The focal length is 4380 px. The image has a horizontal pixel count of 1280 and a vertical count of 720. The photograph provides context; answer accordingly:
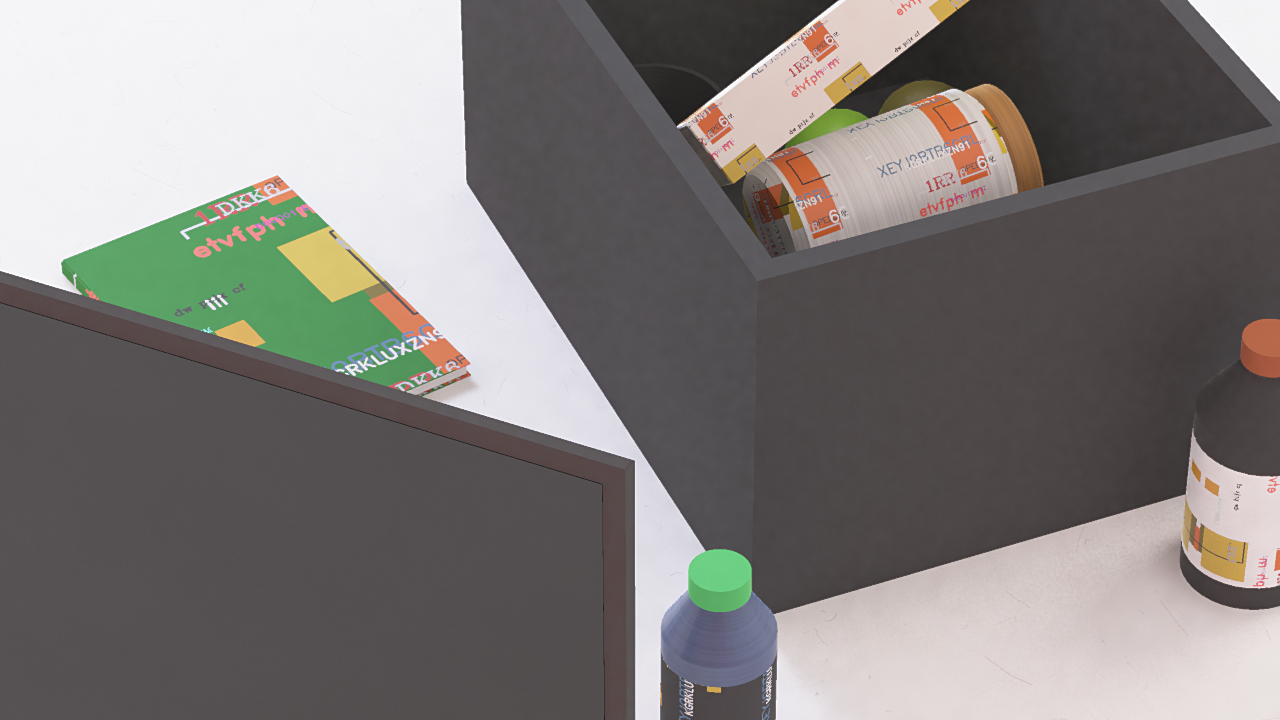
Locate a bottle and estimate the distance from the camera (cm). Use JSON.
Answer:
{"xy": [718, 645], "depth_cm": 207.0}

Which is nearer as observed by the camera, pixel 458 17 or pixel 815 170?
pixel 815 170

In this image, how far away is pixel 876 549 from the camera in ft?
7.31

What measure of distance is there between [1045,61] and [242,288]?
18.13 inches

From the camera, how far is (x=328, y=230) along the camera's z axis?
2.46m

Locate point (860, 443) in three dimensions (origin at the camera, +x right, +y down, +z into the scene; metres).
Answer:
(0.110, 0.041, 2.176)

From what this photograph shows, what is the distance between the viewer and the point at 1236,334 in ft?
7.34

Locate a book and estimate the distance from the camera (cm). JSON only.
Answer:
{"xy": [271, 288], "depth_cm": 241.7}

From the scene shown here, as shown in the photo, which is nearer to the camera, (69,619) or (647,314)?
(69,619)

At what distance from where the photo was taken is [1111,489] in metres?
2.27

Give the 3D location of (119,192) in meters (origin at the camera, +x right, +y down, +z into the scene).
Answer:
(-0.297, -0.096, 2.500)

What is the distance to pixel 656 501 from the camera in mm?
2293

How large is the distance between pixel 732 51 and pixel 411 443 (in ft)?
3.11

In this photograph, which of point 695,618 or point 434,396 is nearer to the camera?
point 695,618

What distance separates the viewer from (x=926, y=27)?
2189 mm

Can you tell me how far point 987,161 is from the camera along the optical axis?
88.22 inches

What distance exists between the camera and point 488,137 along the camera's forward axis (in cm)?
244.2

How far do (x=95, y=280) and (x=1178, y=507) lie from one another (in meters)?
0.61

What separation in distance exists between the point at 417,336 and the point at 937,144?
0.33m
